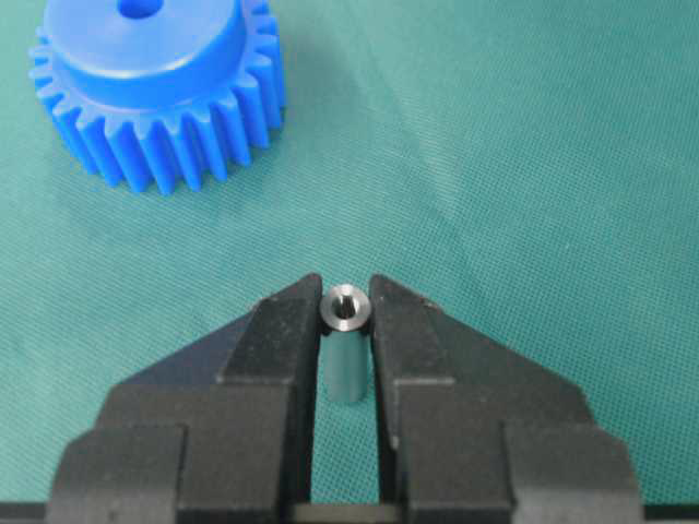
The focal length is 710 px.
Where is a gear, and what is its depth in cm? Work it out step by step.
Position in the image: (161, 92)
Endpoints: (38, 96), (284, 96)
Size in pixels = 284 − 38 = 246 px
Physical size ≈ 7.7 cm
Distance = focal length × physical size ÷ size in pixels = 710 × 7.7 ÷ 246 = 22.2 cm
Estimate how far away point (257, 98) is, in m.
0.22
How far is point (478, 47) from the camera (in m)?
0.26
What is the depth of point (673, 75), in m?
0.25
